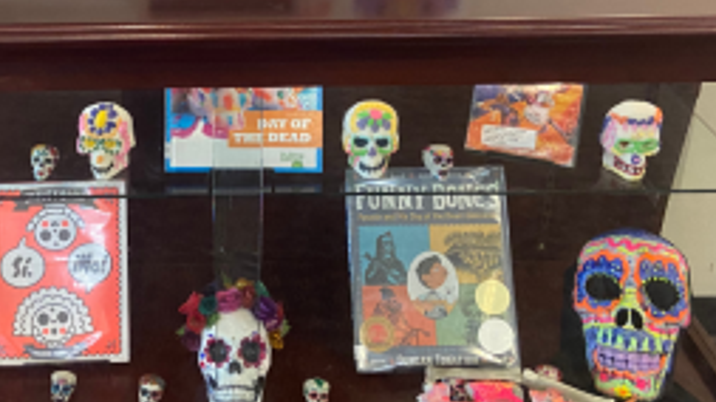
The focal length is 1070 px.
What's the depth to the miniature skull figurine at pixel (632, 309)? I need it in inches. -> 56.2 in
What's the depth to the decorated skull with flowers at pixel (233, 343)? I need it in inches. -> 54.8 in
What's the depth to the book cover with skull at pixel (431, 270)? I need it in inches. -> 59.2 in
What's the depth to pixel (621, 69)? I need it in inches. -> 45.8 in
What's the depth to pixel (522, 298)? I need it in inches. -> 59.7 in
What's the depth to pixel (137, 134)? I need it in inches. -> 50.5 in
